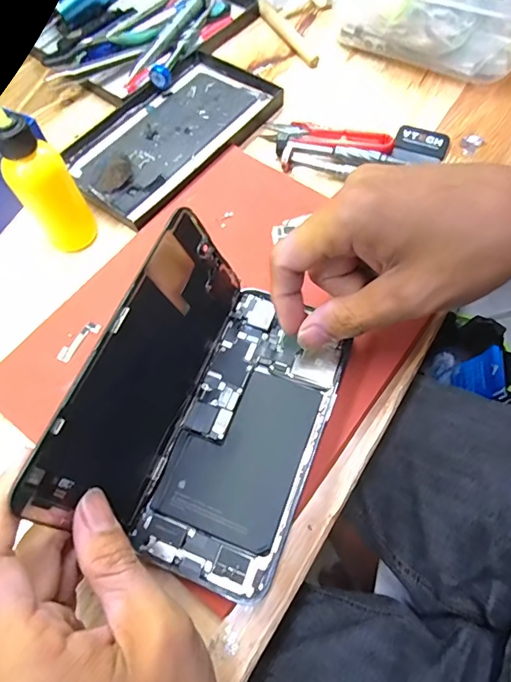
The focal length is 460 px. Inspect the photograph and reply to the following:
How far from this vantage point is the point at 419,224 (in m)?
0.191

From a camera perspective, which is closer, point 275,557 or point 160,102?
point 275,557

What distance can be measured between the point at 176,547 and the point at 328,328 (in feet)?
0.435

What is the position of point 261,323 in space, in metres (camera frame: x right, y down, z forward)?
(0.004, -0.010, 0.275)

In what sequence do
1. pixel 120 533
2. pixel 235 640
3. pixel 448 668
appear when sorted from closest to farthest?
pixel 120 533 → pixel 235 640 → pixel 448 668

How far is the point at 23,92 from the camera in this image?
0.404 meters

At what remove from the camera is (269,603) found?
0.226 m

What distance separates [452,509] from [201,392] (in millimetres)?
280

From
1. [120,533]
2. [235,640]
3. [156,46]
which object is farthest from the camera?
[156,46]

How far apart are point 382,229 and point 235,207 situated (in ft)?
0.516

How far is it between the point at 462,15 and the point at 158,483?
0.393 m

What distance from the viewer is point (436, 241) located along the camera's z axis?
0.193 meters

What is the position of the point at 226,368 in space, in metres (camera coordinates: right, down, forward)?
(-0.017, 0.016, 0.265)

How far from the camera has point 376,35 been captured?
0.379m

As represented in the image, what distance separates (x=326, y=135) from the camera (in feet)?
1.174

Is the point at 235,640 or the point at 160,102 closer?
the point at 235,640

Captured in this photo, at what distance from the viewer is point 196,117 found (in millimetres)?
373

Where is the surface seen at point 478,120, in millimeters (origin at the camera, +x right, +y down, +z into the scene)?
(174, -173, 359)

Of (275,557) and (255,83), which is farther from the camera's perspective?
(255,83)

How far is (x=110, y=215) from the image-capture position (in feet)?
1.094

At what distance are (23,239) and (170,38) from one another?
220 millimetres

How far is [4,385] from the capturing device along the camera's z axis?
0.902 feet

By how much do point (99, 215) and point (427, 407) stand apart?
34.2 centimetres
